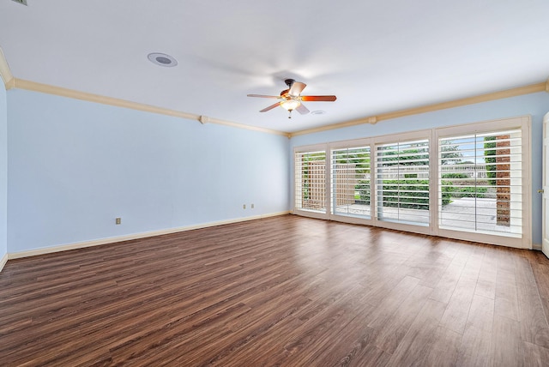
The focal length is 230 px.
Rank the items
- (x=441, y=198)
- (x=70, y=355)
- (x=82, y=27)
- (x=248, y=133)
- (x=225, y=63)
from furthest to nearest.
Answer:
(x=248, y=133), (x=441, y=198), (x=225, y=63), (x=82, y=27), (x=70, y=355)

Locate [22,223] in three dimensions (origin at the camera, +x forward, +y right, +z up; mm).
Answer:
(3240, -3569, -565)

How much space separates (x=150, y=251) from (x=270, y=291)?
223cm

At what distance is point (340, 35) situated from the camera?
2.21 metres

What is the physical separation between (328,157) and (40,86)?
18.2 ft

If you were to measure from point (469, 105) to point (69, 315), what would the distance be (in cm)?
593

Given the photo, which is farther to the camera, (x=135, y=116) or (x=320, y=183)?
(x=320, y=183)

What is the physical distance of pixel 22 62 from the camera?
2.74 metres

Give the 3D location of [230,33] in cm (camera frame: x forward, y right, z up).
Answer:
(218, -42, 143)

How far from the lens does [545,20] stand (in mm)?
2016

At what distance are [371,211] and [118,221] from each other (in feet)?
16.5

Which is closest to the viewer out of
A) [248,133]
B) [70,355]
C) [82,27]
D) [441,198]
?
[70,355]

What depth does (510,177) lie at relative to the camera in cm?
353

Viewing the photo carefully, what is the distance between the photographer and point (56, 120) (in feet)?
11.5

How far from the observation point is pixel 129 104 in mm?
4082

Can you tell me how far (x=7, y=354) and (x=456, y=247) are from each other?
16.5ft

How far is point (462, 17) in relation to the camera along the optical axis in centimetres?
198

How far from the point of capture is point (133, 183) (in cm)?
418

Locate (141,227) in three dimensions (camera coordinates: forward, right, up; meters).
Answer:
(4.27, -2.49, -0.82)

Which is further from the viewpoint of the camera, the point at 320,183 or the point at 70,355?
the point at 320,183

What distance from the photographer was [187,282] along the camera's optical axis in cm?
245

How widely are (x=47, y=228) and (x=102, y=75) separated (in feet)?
7.88

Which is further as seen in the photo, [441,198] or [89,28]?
[441,198]
